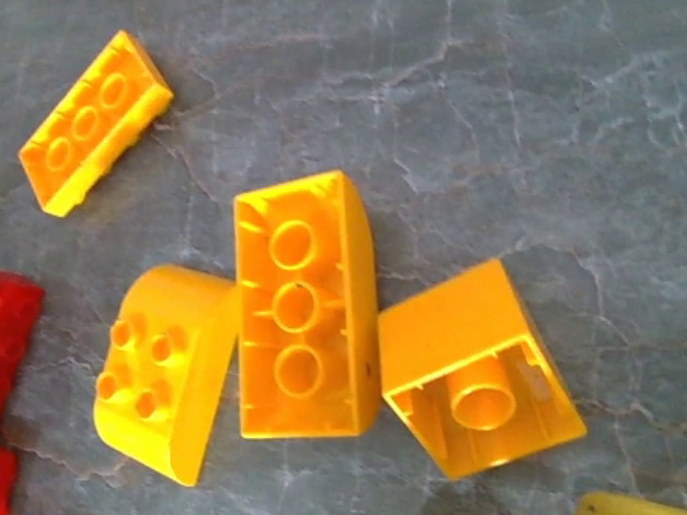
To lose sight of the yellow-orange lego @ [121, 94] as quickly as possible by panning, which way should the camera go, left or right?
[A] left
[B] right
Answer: B
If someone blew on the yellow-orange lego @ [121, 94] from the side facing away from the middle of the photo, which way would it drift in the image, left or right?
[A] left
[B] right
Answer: B
